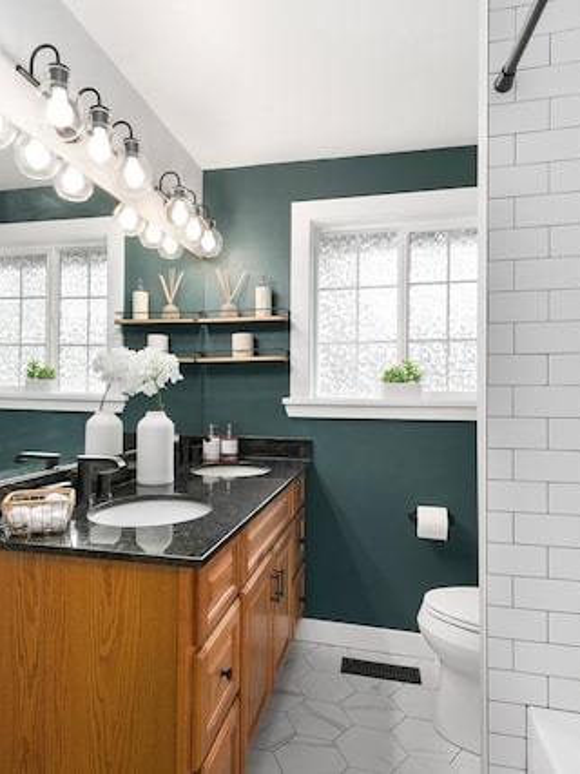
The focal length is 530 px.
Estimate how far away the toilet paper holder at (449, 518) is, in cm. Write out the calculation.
Opposite edges: (407, 515), (455, 517)
True size ≈ 23.4 cm
Size in the image = √((455 - 407)² + (517 - 515)²) = 48 px
Depth = focal length × true size / size in the image = 530 × 23.4 / 48 = 258.4 cm
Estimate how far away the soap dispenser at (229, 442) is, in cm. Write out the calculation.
Opposite edges: (229, 423), (229, 462)
True size ≈ 20.6 cm
Size in the image = 462 - 423 = 39 px
Depth = focal length × true size / size in the image = 530 × 20.6 / 39 = 279.9 cm
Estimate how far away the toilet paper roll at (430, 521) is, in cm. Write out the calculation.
Opposite edges: (432, 505), (432, 541)
True size ≈ 16.5 cm
Size in the image = 541 - 505 = 36 px
Depth = focal length × true size / size in the image = 530 × 16.5 / 36 = 242.9 cm
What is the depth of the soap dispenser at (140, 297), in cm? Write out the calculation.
Opposite edges: (139, 280), (139, 319)
True size ≈ 17.9 cm
Size in the image = 319 - 280 = 39 px
Depth = focal length × true size / size in the image = 530 × 17.9 / 39 = 243.3 cm
